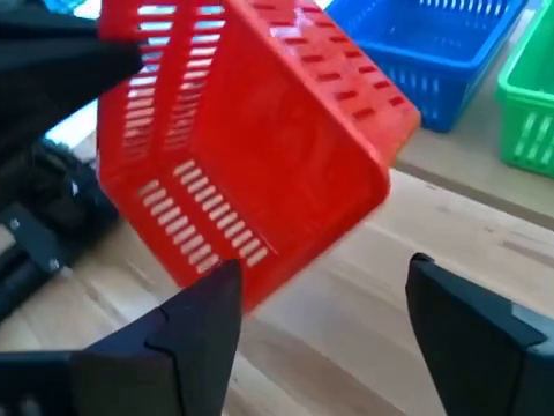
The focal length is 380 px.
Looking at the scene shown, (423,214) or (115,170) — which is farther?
(423,214)

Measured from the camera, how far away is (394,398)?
298mm

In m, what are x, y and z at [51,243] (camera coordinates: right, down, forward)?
(-0.260, 0.041, 0.438)

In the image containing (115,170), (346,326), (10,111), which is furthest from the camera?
(346,326)

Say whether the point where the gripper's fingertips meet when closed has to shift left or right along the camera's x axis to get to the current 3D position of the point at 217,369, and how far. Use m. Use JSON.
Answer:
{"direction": "left", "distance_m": 0.028}

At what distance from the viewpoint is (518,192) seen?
0.21m

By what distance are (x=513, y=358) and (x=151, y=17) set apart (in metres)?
0.17

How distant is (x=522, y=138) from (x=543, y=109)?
0.086 ft

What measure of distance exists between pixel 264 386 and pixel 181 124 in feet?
0.78

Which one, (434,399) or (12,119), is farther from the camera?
(434,399)

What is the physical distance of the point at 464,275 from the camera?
342mm

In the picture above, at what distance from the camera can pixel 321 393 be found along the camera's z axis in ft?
1.03

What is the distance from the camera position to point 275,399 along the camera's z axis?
319mm

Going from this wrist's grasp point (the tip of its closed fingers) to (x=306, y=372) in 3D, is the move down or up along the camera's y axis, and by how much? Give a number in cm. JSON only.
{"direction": "down", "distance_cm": 12.5}

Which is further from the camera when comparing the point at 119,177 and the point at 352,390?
the point at 352,390

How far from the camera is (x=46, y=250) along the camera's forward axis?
1.427 ft

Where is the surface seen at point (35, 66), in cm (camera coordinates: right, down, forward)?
(-8.6, -5.1, 13.6)

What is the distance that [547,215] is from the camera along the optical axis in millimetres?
204

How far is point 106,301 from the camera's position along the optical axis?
417mm

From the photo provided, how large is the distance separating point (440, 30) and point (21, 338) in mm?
528

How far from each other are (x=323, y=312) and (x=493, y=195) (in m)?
0.19

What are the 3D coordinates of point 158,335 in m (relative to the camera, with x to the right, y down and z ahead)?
(-0.019, 0.021, 0.062)

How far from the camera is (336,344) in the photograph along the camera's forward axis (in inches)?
13.10

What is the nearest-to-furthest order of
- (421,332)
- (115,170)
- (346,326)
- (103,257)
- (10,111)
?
(421,332) → (10,111) → (115,170) → (346,326) → (103,257)

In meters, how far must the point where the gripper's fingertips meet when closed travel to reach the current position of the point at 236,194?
0.13

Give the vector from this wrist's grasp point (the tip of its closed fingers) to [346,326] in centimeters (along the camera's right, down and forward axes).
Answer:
(4.9, 8.9, 23.1)

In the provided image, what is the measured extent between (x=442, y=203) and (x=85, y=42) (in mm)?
354
